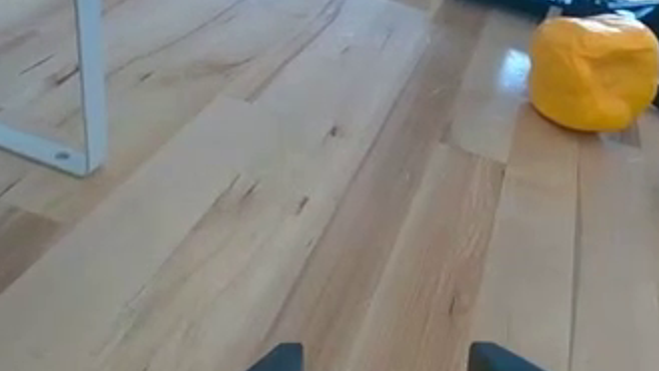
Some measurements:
From where the picture was taken, the spot at pixel 441,85 is about 18 inches away.
In this image, the depth of the spot at pixel 539,63 is roughly 17 inches.
The spot at pixel 77,309 is at a depth of 10 inches.
Seen from the camera, the spot at pixel 301,93 lies at a depth of 17 inches.
By my estimate, the spot at pixel 195,51 is 17 inches from the camera.
